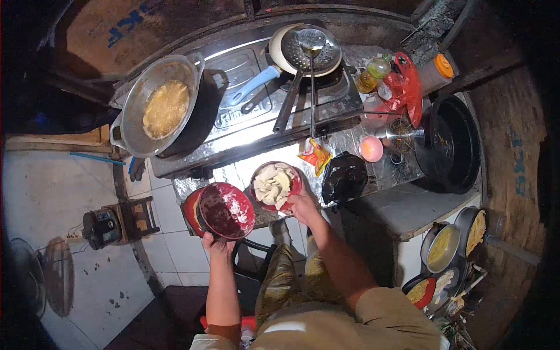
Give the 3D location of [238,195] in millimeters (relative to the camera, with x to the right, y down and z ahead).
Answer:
(-102, 34, 454)

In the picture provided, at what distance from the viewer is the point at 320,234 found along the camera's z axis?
0.457 meters

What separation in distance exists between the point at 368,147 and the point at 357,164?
129 millimetres

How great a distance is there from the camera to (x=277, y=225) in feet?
3.858

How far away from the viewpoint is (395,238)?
503 mm

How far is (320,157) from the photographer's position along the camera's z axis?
0.595 m

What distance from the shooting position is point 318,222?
459 millimetres

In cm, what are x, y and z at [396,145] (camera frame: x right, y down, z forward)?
(42.4, -13.1, 53.0)

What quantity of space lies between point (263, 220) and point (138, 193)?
4.608ft

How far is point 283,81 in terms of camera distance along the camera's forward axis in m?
0.465

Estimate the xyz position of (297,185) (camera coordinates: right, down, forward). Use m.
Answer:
(0.055, 0.009, 0.525)

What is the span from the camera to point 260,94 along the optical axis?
0.469m

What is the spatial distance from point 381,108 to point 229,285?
32.59 inches

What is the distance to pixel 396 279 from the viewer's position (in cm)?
48.3

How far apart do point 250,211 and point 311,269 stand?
40.7cm

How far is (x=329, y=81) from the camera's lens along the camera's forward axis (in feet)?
1.479
